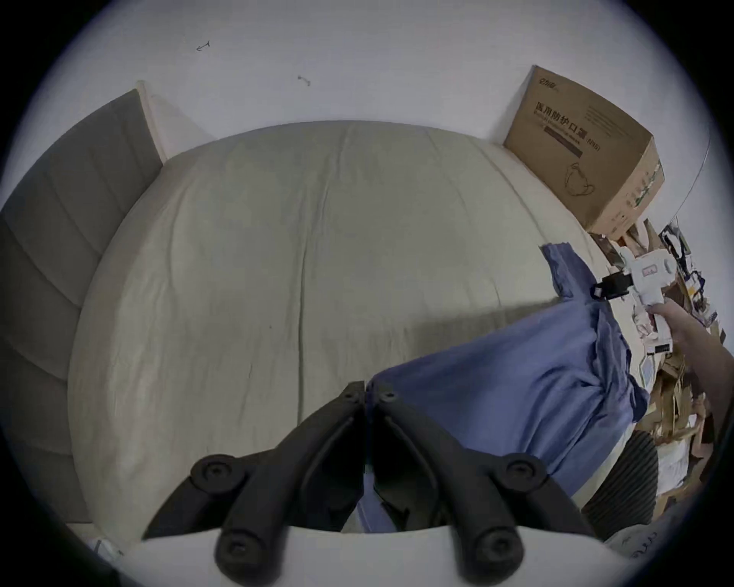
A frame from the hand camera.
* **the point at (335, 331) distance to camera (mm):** 235
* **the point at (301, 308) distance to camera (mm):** 244
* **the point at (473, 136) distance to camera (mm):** 738
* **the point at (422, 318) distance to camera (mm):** 253
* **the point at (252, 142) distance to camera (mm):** 496
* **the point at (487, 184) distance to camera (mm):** 463
